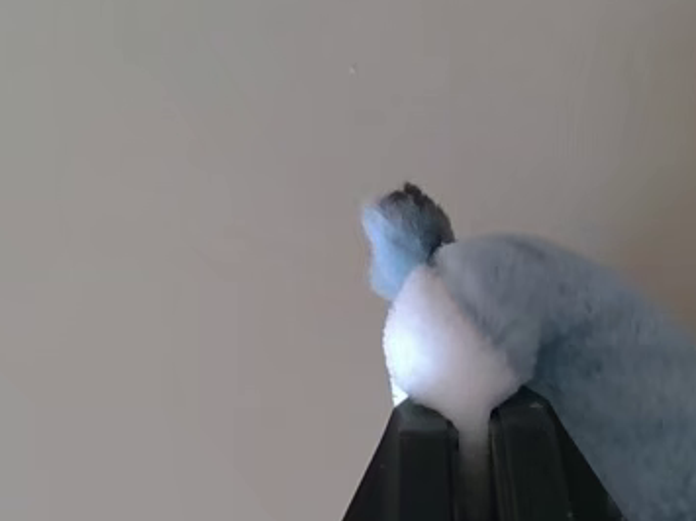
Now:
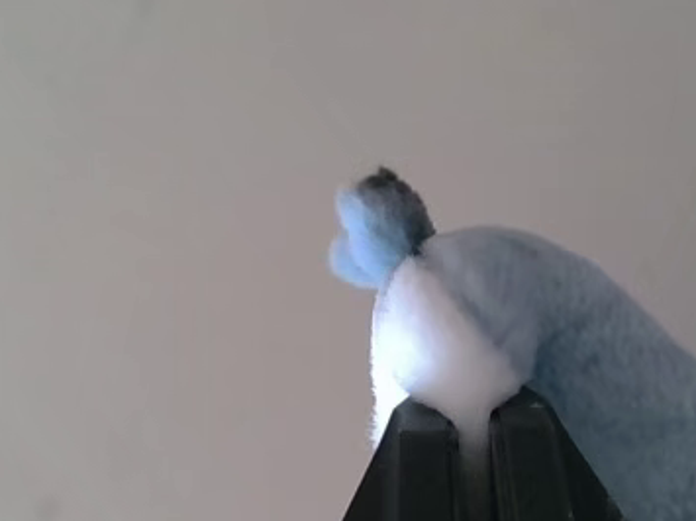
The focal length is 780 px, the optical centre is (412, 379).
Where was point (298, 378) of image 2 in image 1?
[88, 339]
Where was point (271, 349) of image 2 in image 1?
[62, 307]
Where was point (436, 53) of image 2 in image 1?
[253, 3]
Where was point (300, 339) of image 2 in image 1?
[93, 297]
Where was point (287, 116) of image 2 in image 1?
[98, 63]
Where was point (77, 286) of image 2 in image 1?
out of view
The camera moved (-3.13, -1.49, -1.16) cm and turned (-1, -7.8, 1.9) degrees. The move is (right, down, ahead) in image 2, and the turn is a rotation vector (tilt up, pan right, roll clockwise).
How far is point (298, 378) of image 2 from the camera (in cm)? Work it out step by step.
Match in image 1: (88, 339)
Lens distortion: small
With the camera's turn undone = (88, 339) rotated by (1, 7.8, -1.9) degrees = (205, 336)
Shift in x = 205 - 298 = -93 px
Pixels from centre = 205 - 412 = -207 px
Depth = (focal length * move right - pixels from centre * move ahead) / shift = (780 * (-3.13) - (-207) * (-1.16)) / (-93) = (-2441.4 - 240.12) / (-93) = -2681.52 / (-93) = 28.8 cm
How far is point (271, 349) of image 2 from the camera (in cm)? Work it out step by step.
Match in image 1: (62, 307)
Lens distortion: small
With the camera's turn undone = (62, 307) rotated by (1, 7.8, -1.9) degrees = (180, 307)
Shift in x = 180 - 271 = -91 px
Pixels from centre = 180 - 412 = -232 px
Depth = (focal length * move right - pixels from centre * move ahead) / shift = (780 * (-3.13) - (-232) * (-1.16)) / (-91) = (-2441.4 - 269.12) / (-91) = -2710.52 / (-91) = 29.8 cm
